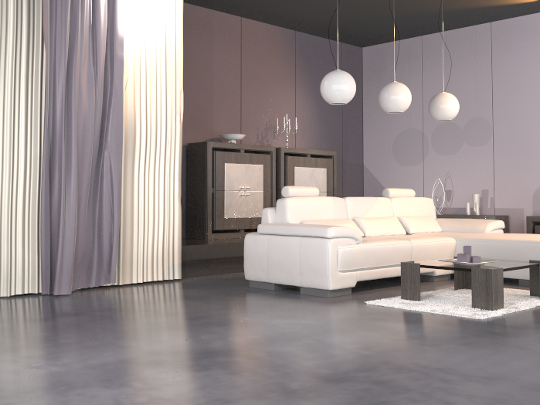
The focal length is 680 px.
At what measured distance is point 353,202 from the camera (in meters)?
6.49

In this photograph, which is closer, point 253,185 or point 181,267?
point 181,267

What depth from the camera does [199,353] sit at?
10.8 ft

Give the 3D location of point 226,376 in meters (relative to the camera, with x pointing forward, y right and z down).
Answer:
(2.87, -0.18, 0.72)

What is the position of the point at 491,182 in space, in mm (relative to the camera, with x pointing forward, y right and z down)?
(8784, 2786, -264)

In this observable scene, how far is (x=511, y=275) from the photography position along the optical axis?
6105mm

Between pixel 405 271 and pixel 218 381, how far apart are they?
8.41 ft

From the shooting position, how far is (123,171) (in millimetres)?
5764

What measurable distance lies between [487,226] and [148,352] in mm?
4587

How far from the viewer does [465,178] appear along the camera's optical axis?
29.6ft

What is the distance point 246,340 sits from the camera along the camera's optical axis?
11.8 feet

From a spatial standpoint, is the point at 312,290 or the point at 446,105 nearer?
the point at 312,290

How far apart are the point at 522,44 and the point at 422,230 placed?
3116mm

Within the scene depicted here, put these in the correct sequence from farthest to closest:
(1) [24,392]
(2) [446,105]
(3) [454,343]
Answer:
(2) [446,105] → (3) [454,343] → (1) [24,392]

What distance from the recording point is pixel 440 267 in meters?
4.88

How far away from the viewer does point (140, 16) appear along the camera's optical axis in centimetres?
590

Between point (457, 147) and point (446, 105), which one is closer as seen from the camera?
point (446, 105)

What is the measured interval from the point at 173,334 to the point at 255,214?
168 inches

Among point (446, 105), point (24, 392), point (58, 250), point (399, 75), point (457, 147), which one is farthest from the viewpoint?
point (399, 75)

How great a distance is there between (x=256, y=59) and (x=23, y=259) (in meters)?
4.42

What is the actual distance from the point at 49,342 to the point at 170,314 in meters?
1.01

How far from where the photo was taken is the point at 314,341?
3.61m

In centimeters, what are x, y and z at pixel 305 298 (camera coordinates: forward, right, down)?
(516, 26, 71)
